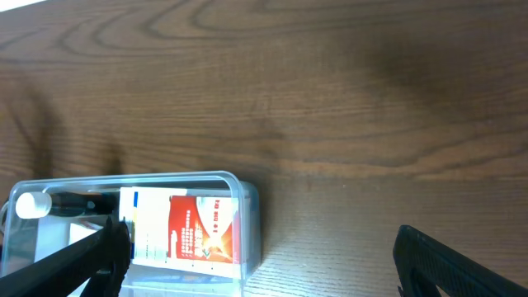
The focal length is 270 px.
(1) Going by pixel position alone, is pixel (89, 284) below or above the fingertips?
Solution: In the shot, pixel (89, 284) is below the fingertips.
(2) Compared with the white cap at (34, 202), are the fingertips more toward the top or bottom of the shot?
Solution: The fingertips are nearer the bottom of the shot than the white cap at (34, 202).
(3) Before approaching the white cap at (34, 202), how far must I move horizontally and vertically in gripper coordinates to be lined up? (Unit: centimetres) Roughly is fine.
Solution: Shift 26 centimetres left and 11 centimetres down.
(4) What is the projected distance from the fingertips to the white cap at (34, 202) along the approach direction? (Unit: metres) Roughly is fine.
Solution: Estimated 0.17 metres.
